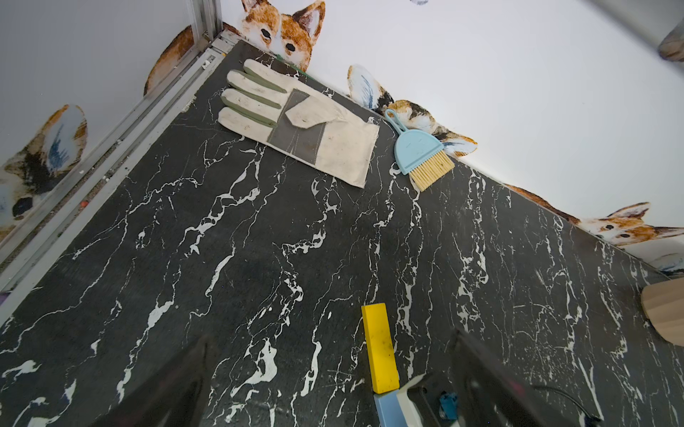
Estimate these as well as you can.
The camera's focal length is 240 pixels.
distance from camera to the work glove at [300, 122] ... 38.5 cm
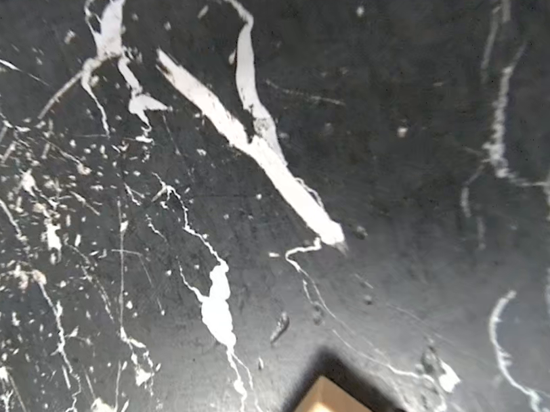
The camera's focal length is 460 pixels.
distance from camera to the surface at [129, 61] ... 14.4 cm
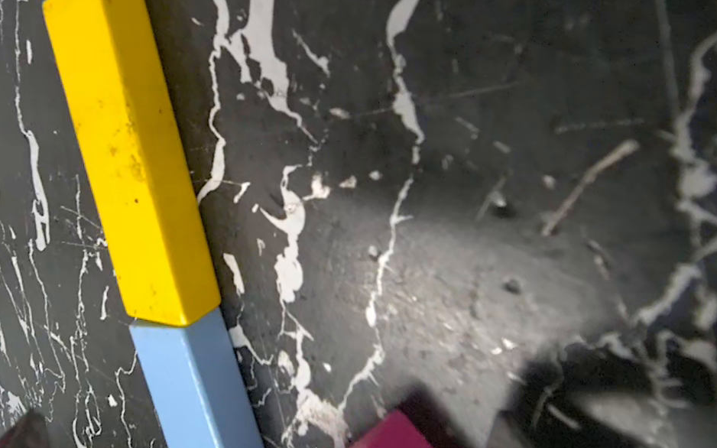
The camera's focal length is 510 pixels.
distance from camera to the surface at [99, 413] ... 21.7 cm
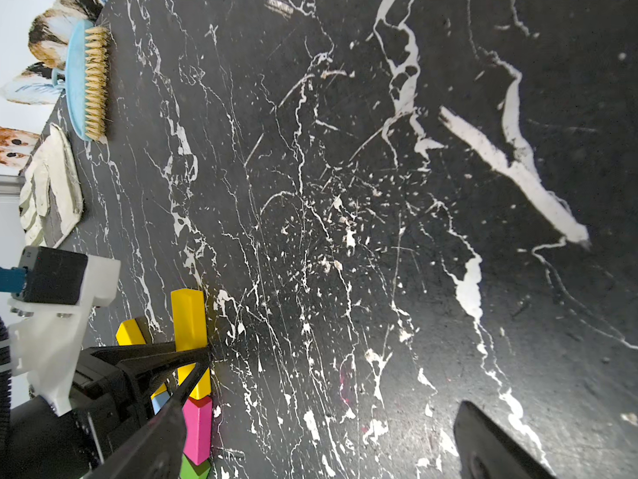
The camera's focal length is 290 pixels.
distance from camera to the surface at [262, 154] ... 21.0 cm
